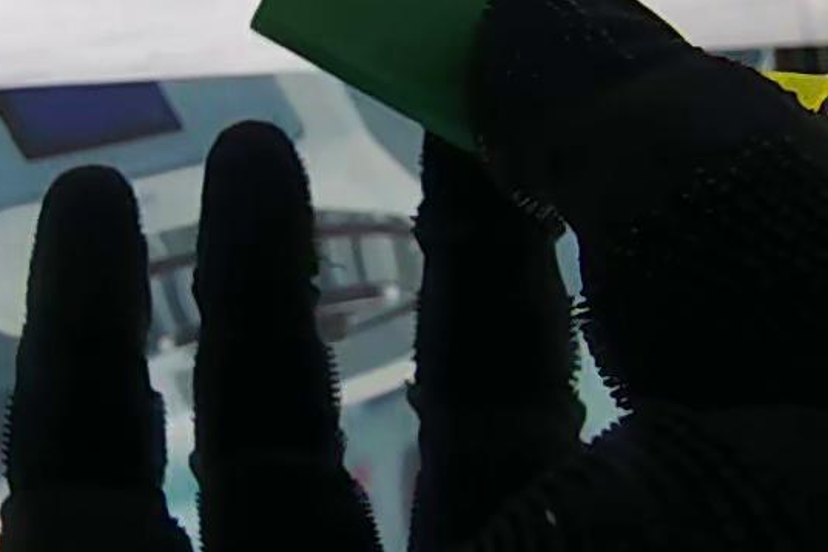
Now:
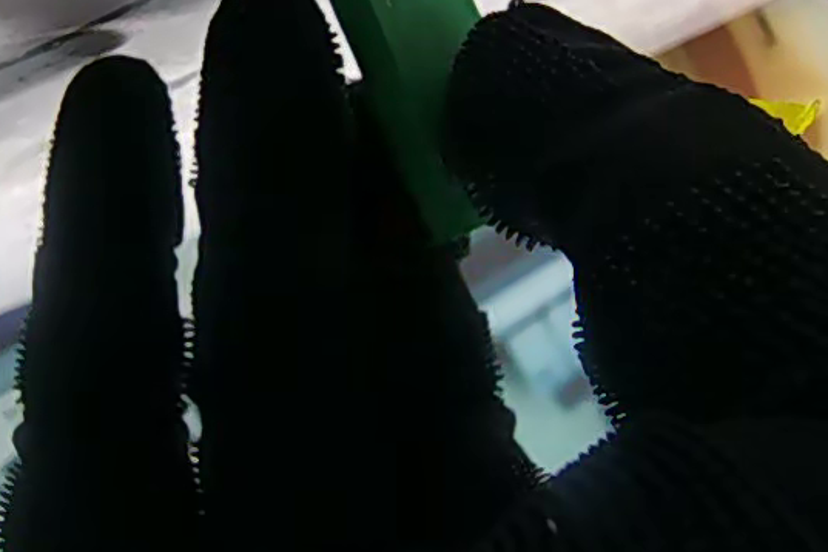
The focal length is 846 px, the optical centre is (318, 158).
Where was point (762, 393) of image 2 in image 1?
on the gripper
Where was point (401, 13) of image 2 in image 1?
moved
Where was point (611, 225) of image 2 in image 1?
on the gripper
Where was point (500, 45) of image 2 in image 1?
on the gripper
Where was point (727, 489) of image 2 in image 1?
on the gripper
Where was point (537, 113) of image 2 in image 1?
on the gripper
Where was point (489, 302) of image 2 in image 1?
hidden
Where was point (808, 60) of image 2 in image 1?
out of view
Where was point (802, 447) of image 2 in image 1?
on the gripper
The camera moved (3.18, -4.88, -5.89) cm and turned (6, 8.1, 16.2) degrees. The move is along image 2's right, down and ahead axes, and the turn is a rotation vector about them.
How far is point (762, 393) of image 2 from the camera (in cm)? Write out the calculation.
Match in image 1: it moves with the camera, so can't triangulate
Estimated depth ≈ 5.8 cm
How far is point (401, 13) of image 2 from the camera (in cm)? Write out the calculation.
Match in image 1: it moved, so can't triangulate
Estimated depth ≈ 9.9 cm
